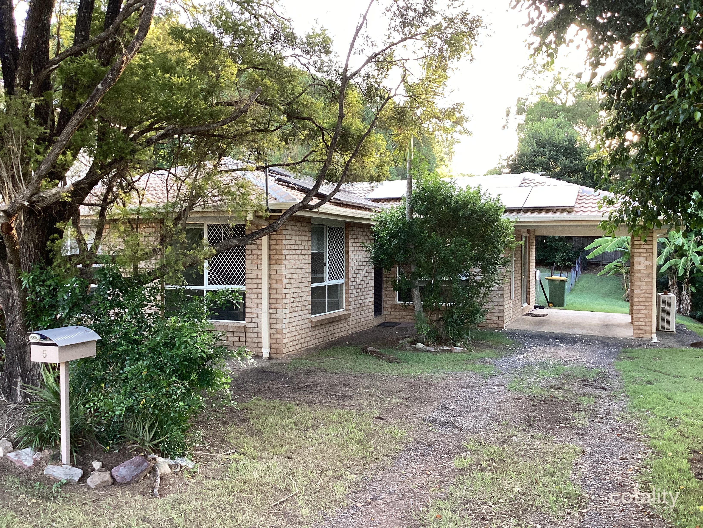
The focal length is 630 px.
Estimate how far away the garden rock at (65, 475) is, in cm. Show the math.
Opposite edges: (44, 469), (81, 476)
Real span ≈ 28.6 cm
Apparent span = √((81 - 44)² + (476 - 469)²) = 38 px
Distance from the camera = focal length × real span / apparent span = 630 × 28.6 / 38 = 474.2 cm
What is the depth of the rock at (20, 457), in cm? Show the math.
Opposite edges: (6, 456), (33, 456)
Real span ≈ 22.0 cm
Apparent span = 33 - 6 = 27 px
Distance from the camera = focal length × real span / apparent span = 630 × 22.0 / 27 = 513.3 cm
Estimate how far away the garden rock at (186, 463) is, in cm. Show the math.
Opposite edges: (175, 457), (194, 466)
Real span ≈ 16.4 cm
Apparent span = √((194 - 175)² + (466 - 457)²) = 21 px
Distance from the camera = focal length × real span / apparent span = 630 × 16.4 / 21 = 492.0 cm
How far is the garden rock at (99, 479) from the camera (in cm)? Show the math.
Opposite edges: (86, 480), (113, 480)
Real span ≈ 19.9 cm
Apparent span = 113 - 86 = 27 px
Distance from the camera = focal length × real span / apparent span = 630 × 19.9 / 27 = 464.3 cm
